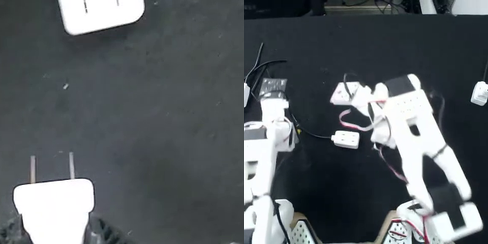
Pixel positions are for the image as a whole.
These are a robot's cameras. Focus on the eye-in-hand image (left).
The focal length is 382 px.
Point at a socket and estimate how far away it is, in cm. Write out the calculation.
Location: (100, 2)
Opposite edges: (60, 8), (144, 8)
Size in the image = 144 - 60 = 84 px
True size ~ 3.2 cm
Depth = focal length * true size / size in the image = 382 * 3.2 / 84 = 14.6 cm
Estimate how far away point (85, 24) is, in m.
0.147
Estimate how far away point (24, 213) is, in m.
0.125
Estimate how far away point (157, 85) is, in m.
0.176
